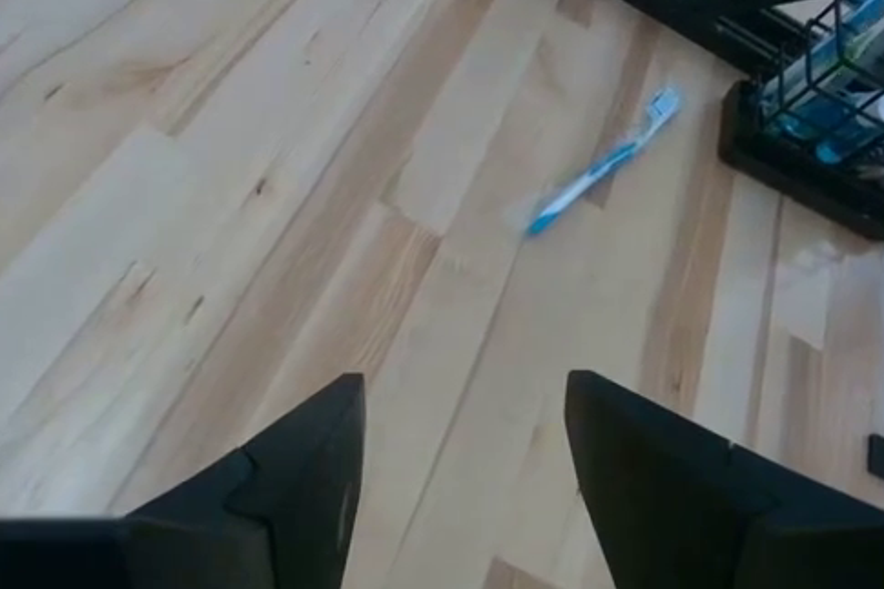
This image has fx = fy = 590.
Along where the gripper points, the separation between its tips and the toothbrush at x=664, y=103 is 14 in.
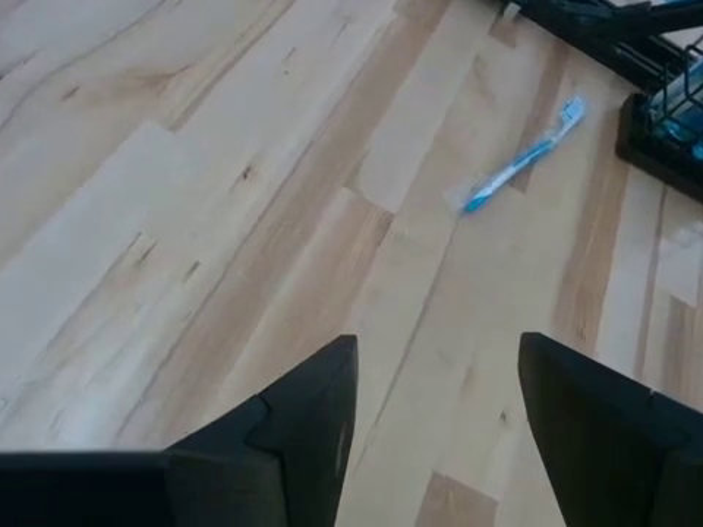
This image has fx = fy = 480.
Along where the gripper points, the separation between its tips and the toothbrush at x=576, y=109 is 15 in.
